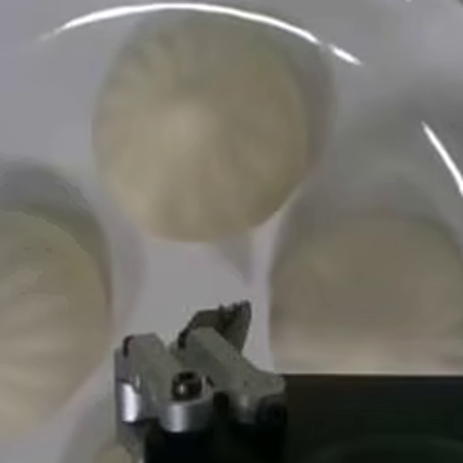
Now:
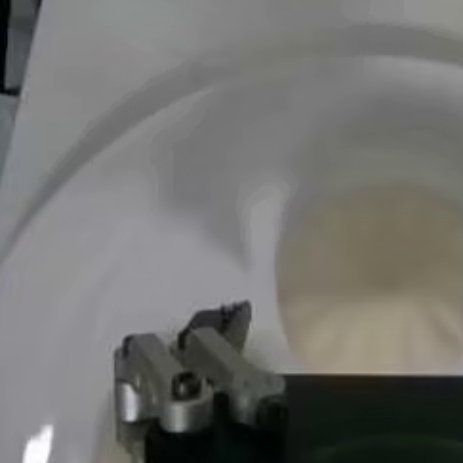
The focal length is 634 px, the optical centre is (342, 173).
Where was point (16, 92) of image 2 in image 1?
out of view
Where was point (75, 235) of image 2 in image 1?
out of view
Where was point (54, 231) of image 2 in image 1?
out of view
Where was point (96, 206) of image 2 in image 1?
out of view
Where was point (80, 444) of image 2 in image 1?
out of view
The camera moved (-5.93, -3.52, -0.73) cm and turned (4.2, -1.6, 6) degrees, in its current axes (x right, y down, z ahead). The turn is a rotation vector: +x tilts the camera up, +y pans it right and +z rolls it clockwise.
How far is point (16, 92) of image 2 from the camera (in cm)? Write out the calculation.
In image 1: out of view, so can't triangulate
Depth ≈ 79.6 cm
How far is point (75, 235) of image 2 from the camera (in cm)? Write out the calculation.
In image 1: out of view, so can't triangulate
Depth ≈ 23.9 cm
